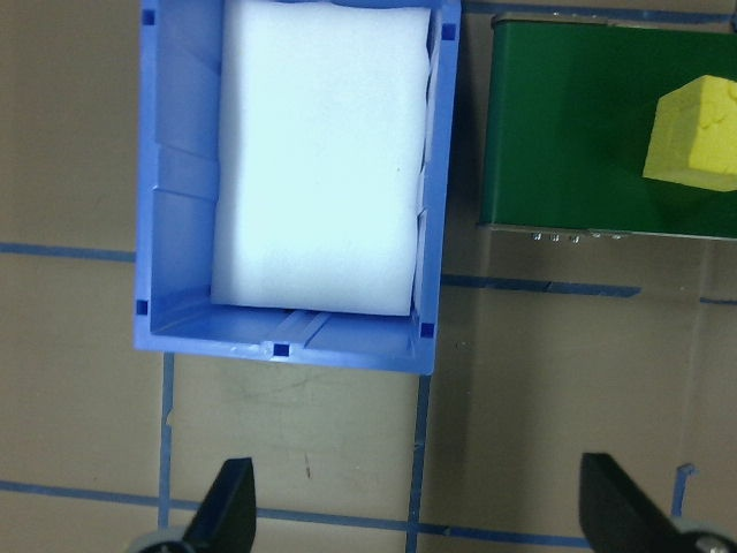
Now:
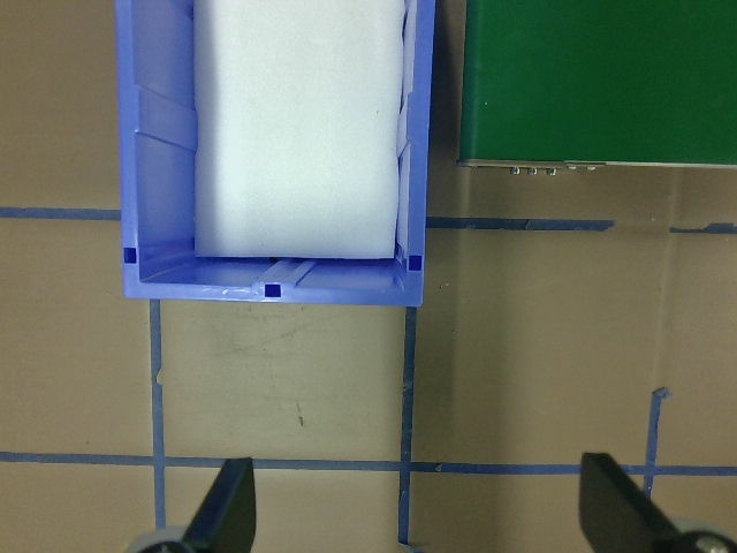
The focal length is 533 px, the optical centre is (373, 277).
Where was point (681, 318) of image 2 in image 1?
[709, 392]
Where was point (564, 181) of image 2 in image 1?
[589, 246]
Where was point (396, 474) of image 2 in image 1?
[403, 534]
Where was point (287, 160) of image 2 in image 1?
[306, 214]
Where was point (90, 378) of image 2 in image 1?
[102, 416]
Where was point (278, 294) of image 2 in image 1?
[286, 354]
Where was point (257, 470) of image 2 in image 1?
[262, 519]
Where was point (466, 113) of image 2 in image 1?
[488, 177]
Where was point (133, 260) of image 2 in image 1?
[144, 313]
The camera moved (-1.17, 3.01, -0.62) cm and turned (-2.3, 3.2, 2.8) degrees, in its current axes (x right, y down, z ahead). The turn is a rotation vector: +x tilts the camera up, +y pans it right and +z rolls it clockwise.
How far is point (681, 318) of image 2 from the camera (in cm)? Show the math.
In image 1: (709, 392)
Lens distortion: small
Without the rotation = (709, 392) rotated by (2.3, -3.2, -2.8) degrees = (671, 351)
Shift in y = 351 − 318 = 33 px
Pixels from centre = 351 − 277 = 74 px
Depth = (focal length × move down − pixels from centre × move ahead) / shift = (533 × 3.01 − 74 × (-0.62)) / 33 = (1604.33 − (-45.88)) / 33 = 1650.21 / 33 = 50.0 cm
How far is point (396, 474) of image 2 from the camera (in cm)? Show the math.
In image 1: (403, 534)
Lens distortion: small
Without the rotation = (403, 534) rotated by (2.3, -3.2, -2.8) degrees = (385, 507)
Shift in y = 507 − 474 = 33 px
Pixels from centre = 507 − 277 = 230 px
Depth = (focal length × move down − pixels from centre × move ahead) / shift = (533 × 3.01 − 230 × (-0.62)) / 33 = (1604.33 − (-142.6)) / 33 = 1746.93 / 33 = 52.9 cm
